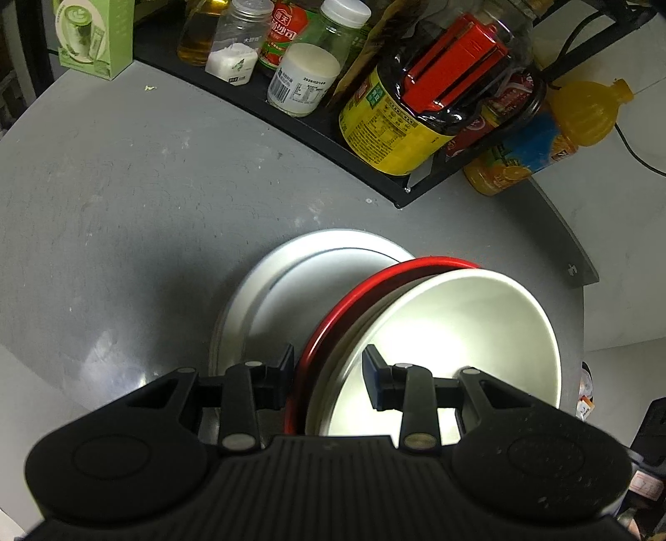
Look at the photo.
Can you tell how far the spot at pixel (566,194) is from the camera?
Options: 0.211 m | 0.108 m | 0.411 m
0.411 m
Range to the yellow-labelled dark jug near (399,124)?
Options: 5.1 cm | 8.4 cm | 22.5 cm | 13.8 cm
22.5 cm
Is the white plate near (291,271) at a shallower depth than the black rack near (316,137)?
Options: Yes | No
Yes
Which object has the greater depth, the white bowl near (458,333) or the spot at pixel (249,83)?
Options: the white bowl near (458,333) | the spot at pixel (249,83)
the spot at pixel (249,83)
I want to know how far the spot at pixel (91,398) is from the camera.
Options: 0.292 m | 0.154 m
0.154 m
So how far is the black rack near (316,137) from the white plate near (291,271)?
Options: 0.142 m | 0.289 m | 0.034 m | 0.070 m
0.142 m
